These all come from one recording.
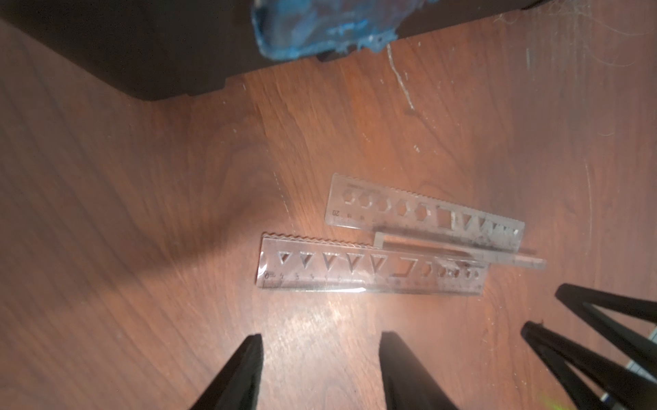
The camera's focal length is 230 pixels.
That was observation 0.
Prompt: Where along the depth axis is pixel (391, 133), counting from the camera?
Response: 6.3 in.

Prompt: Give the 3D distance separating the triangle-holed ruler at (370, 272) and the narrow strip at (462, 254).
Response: 3.7 in.

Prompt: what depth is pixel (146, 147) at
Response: 4.4 in.

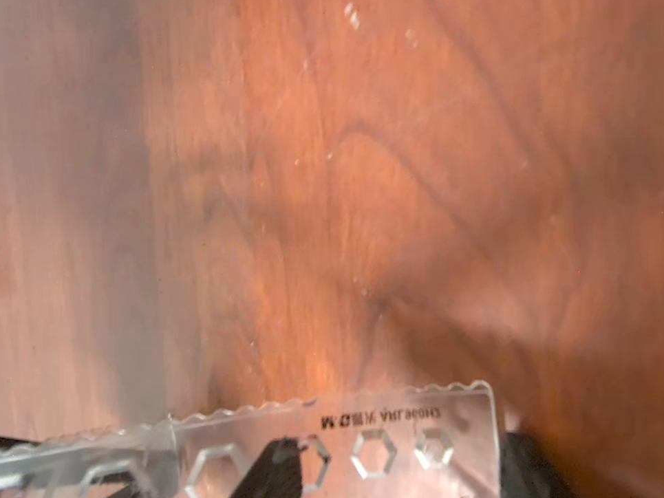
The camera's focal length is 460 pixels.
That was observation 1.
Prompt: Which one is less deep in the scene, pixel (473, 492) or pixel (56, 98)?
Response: Pixel (473, 492).

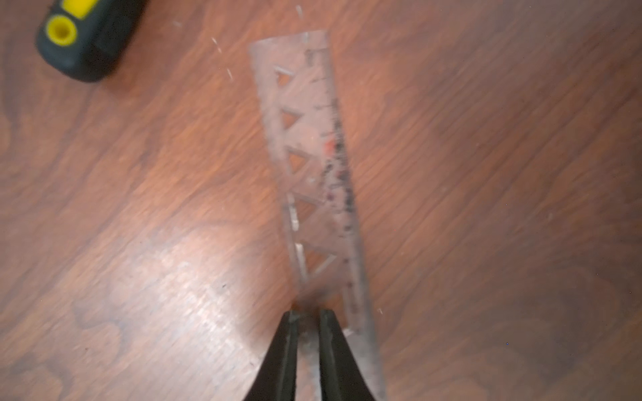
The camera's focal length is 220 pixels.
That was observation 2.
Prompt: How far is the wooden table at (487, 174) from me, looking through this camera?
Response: 3.7 in.

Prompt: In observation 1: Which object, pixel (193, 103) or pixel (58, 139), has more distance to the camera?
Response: Pixel (58, 139).

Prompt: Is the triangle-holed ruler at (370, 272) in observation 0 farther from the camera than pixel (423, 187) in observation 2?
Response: Yes.

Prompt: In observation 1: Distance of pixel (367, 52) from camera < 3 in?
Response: No.

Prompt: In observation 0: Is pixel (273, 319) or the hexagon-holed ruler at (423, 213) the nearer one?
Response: Pixel (273, 319).

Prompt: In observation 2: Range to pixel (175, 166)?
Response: 3.4 in.

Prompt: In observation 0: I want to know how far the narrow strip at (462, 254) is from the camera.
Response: 8.0 in.

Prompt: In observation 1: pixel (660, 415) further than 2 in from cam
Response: Yes.

